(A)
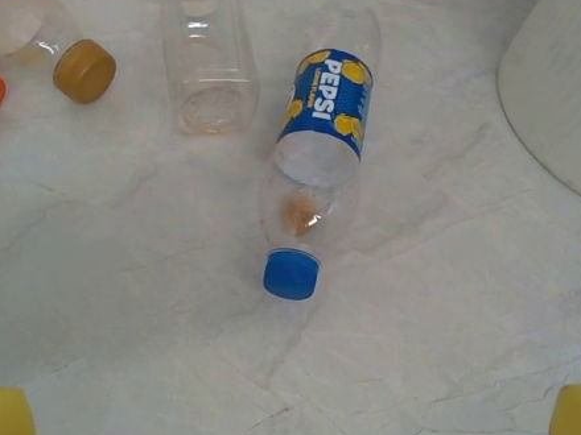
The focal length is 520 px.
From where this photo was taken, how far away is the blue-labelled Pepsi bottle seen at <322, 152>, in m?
It's 0.318 metres away.

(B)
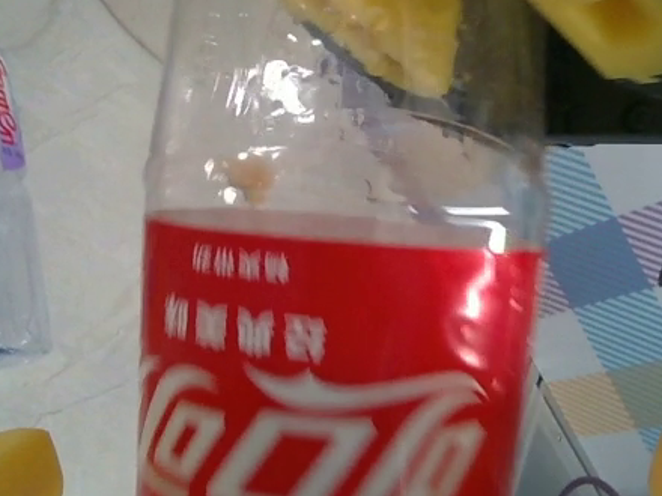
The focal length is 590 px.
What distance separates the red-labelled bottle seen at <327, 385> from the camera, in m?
Close to 0.074 metres.

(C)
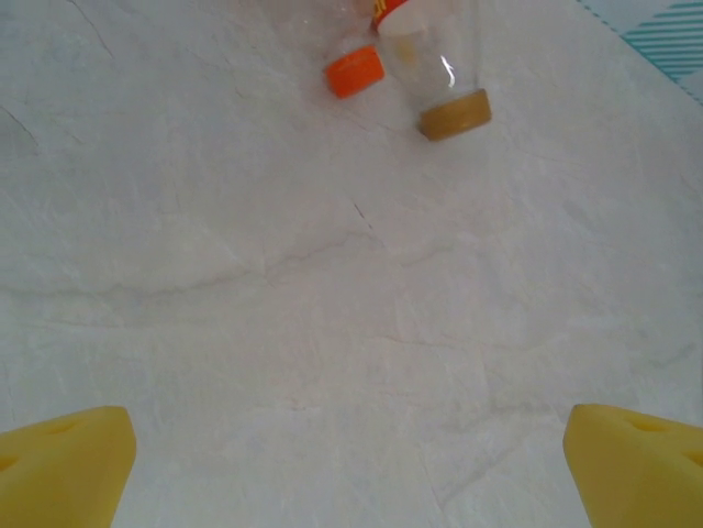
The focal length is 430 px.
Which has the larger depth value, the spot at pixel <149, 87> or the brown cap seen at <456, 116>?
I'd go with the brown cap seen at <456, 116>.

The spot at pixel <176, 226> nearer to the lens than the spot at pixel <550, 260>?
yes

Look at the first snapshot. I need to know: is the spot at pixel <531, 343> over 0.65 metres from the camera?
no

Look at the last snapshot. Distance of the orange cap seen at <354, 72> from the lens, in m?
Approximately 0.229 metres.

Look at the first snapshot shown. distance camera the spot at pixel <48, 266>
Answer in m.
I'd say 0.301 metres.

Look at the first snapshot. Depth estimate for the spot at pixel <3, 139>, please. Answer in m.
Roughly 0.335 metres.

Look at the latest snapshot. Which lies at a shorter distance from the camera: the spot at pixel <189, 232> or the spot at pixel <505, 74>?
The spot at pixel <189, 232> is closest.

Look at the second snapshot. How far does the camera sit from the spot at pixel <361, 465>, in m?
It's roughly 0.076 metres from the lens.

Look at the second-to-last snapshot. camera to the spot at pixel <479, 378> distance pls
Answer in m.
Estimated at 0.080 metres.

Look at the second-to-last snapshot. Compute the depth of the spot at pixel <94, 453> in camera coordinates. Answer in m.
Looks like 0.311 metres.

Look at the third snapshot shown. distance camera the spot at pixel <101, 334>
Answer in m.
0.192 metres, roughly.

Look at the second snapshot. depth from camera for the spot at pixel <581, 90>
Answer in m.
Depth: 0.121 metres.

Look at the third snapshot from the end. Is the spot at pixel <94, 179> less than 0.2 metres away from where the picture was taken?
no

